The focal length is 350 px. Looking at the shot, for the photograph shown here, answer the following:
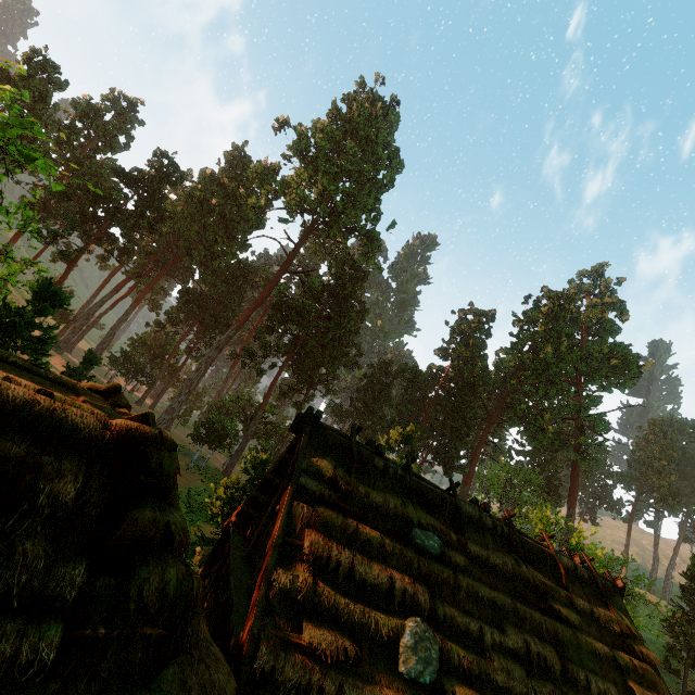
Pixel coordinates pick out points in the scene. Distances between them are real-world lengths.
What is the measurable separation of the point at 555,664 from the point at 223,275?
5116cm

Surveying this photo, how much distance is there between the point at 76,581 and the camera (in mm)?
3398

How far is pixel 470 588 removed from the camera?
8.24 m

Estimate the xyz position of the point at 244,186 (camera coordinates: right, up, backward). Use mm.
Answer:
(-14378, 22594, -48688)

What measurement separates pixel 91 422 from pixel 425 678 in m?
6.87

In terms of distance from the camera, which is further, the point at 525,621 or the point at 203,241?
the point at 203,241

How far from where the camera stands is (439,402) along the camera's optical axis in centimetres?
4766

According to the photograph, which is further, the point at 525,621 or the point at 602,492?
the point at 602,492

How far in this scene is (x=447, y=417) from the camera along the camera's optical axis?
143 ft

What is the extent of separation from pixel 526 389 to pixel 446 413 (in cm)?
1116

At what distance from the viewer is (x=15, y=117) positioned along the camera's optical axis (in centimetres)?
1036

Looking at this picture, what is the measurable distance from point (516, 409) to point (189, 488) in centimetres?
3995

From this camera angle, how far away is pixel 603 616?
10.3 meters

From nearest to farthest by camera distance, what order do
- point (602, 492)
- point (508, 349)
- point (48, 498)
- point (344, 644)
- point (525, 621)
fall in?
point (48, 498), point (344, 644), point (525, 621), point (508, 349), point (602, 492)

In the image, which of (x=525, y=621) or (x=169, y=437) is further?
(x=525, y=621)

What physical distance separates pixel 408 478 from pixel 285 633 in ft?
17.0

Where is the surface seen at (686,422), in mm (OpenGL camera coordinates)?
(69763, -15515, -71438)

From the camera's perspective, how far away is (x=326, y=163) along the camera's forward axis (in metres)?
45.3

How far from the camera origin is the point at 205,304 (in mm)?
46969

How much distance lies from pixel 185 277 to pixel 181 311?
5.87m

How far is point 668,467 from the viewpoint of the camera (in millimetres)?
64750

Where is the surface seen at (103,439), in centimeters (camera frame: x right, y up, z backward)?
(-294, -111, -419)

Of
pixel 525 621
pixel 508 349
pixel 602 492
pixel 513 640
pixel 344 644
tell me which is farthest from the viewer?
pixel 602 492
